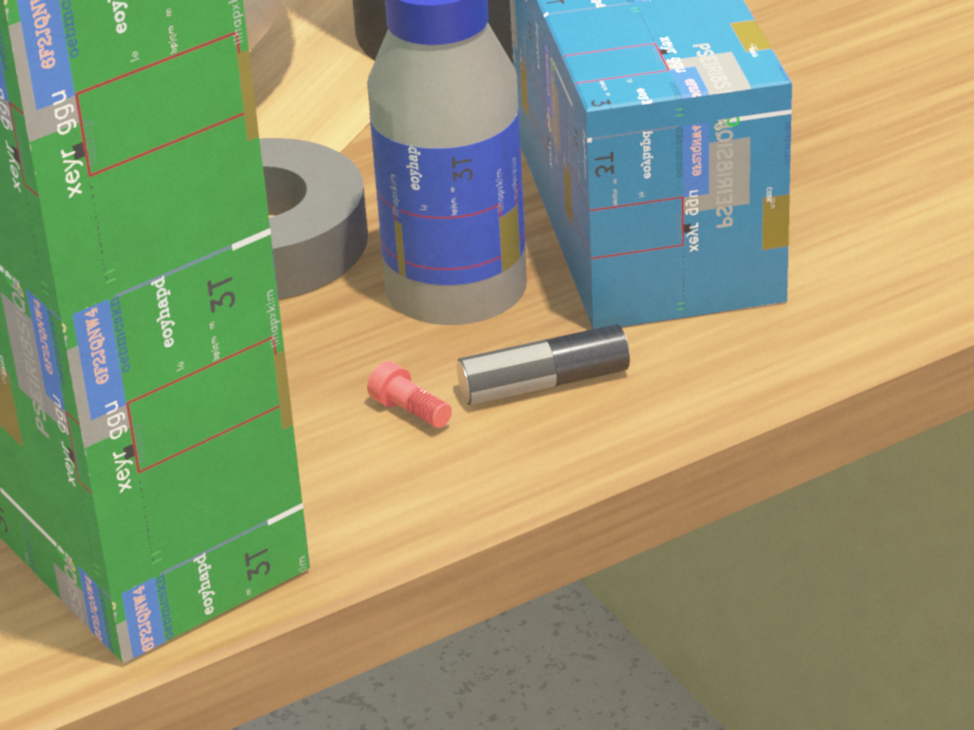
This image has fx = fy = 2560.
**Of the two, the box at [657, 152] and the spot at pixel [742, 655], which is closest to the camera?
[a] the box at [657, 152] [b] the spot at pixel [742, 655]**
[a]

**Of the two, the battery at [543, 364] and the spot at pixel [908, 673], which is closest to the camera?
[a] the battery at [543, 364] [b] the spot at pixel [908, 673]**
[a]

**Of the two, the spot at pixel [293, 379] and the spot at pixel [215, 283], which is closest to the camera?
[a] the spot at pixel [215, 283] [b] the spot at pixel [293, 379]**
[a]

**Of the two, the bottle at [447, 163] and the spot at pixel [154, 506], which is closest to the camera?
[a] the spot at pixel [154, 506] [b] the bottle at [447, 163]**
[a]

**How far from the camera would you say the bolt at [406, 393] is?
[a] 144.2 cm [b] 75.0 cm**
[b]

